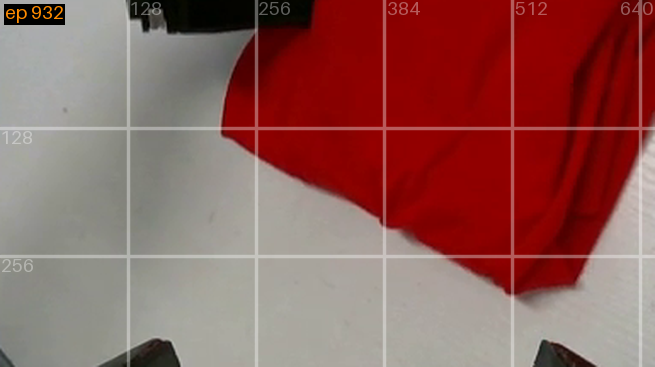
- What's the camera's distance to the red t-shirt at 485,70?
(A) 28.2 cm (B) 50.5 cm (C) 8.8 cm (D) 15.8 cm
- (A)
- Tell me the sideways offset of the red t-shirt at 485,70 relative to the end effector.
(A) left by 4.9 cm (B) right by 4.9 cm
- (B)
